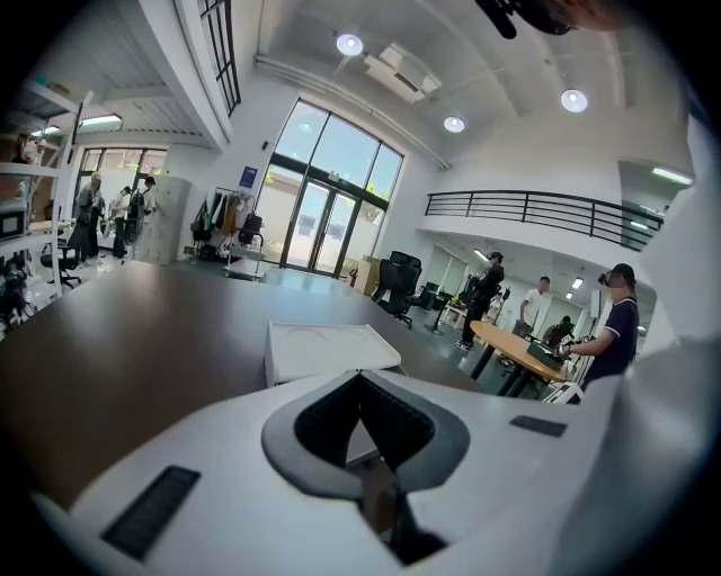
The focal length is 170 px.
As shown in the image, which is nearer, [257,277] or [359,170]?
[257,277]

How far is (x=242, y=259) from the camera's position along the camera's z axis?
3.154 m

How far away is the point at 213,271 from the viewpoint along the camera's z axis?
2.511 meters

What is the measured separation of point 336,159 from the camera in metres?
3.985

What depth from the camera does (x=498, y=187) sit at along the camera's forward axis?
331.6 centimetres

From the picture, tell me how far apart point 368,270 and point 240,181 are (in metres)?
3.693

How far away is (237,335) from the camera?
34.7 cm

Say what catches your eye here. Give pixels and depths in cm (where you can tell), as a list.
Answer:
- box [328,347]: 33.5 cm
- table [525,344]

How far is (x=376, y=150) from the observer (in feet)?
14.138

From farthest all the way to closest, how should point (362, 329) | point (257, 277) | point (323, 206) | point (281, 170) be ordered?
1. point (323, 206)
2. point (281, 170)
3. point (257, 277)
4. point (362, 329)

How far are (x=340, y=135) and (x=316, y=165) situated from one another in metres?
1.200

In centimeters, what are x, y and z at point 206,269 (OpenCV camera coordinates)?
(-280.1, -29.5, 248.0)

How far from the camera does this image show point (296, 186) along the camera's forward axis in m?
3.828

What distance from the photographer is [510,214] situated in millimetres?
3129

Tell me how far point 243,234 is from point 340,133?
3.737m

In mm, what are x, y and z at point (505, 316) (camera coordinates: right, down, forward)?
(6062, 1307, 5761)

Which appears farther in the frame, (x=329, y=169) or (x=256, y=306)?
(x=329, y=169)

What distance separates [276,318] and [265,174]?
14.425ft
